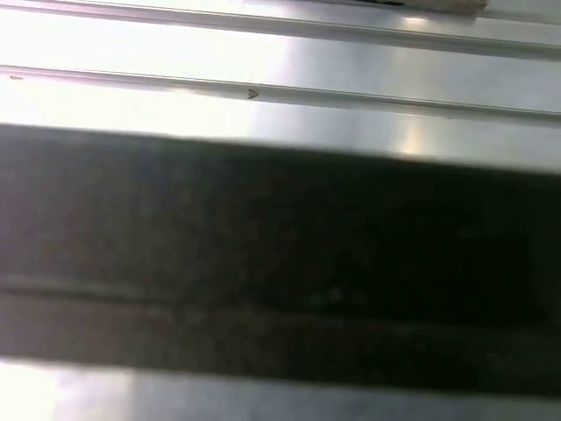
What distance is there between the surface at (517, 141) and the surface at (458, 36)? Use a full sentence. The surface at (517, 141) and the surface at (458, 36) are 7.0 cm apart.
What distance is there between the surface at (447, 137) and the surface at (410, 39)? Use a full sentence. The surface at (447, 137) and the surface at (410, 39) are 6.1 cm apart.
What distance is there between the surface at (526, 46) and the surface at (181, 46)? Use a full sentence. The surface at (526, 46) and the surface at (181, 46) are 20.1 cm apart.
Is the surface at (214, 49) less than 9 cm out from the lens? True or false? False
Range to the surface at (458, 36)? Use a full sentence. In this image, the depth of the surface at (458, 36) is roughly 20.0 cm.
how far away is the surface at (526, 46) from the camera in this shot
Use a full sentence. The surface at (526, 46) appears at a camera distance of 20.2 cm.
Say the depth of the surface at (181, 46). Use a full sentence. The surface at (181, 46) has a depth from the camera of 19.6 cm.
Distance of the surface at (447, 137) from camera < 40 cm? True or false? True
